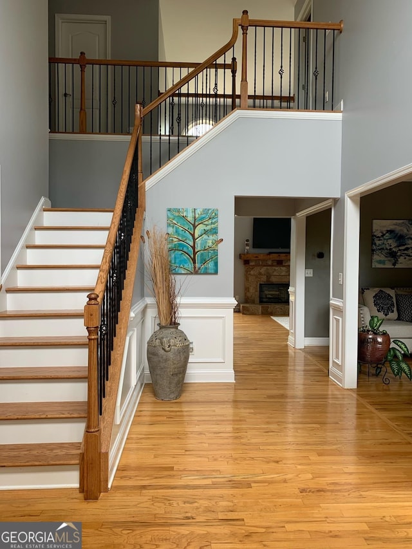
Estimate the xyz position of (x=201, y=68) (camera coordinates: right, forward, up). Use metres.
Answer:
(-0.05, 4.41, 2.22)

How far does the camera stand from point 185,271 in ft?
14.9

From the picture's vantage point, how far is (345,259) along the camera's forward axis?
4.29 m

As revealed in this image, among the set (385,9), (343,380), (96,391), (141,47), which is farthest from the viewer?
(141,47)

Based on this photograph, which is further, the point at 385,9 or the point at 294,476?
the point at 385,9

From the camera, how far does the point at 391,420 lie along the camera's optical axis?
3473 millimetres

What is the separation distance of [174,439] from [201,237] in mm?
2187

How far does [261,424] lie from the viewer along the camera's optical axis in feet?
11.1

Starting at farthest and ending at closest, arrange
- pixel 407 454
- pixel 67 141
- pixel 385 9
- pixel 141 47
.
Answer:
pixel 141 47 > pixel 67 141 > pixel 385 9 > pixel 407 454

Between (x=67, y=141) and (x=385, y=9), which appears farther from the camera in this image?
(x=67, y=141)

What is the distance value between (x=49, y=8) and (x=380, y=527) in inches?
317

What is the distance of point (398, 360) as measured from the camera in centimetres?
434

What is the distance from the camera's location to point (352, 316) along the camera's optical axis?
4305mm

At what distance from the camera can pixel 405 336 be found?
5.68 meters

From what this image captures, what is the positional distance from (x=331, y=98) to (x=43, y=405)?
444 cm

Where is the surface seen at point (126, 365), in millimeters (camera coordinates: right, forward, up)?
(-645, 3316, -736)

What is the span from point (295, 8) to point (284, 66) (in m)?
1.65

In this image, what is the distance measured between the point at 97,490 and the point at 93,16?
7.16 meters

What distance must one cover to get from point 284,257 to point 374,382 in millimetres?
6424

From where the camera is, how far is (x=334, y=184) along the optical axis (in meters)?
4.53

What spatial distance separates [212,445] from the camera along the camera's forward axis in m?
2.99

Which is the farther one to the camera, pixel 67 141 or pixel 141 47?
pixel 141 47

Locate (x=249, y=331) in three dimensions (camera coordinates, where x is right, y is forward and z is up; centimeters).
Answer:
(85, 797, -110)
